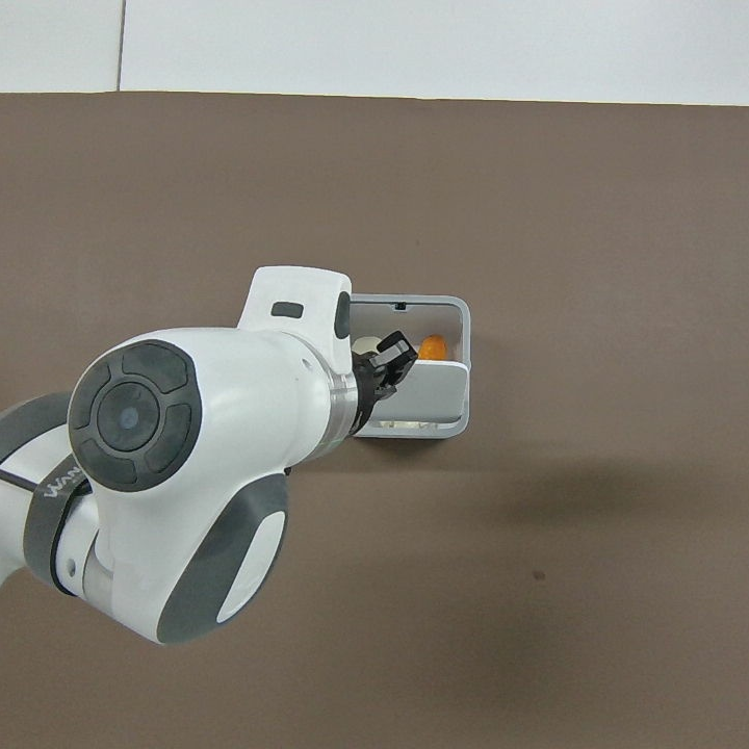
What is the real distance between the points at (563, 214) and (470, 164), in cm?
13.6
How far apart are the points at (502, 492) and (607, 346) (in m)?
0.223
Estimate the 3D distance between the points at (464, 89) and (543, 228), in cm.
21.3
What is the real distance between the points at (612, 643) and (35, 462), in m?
0.687
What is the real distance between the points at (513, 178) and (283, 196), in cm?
29.8
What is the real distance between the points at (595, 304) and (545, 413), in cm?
15.2
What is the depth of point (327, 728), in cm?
82.1
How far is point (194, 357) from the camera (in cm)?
33.9
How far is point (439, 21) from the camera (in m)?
0.958
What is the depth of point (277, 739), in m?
0.820
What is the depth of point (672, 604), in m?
0.851
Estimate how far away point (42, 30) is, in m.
0.944
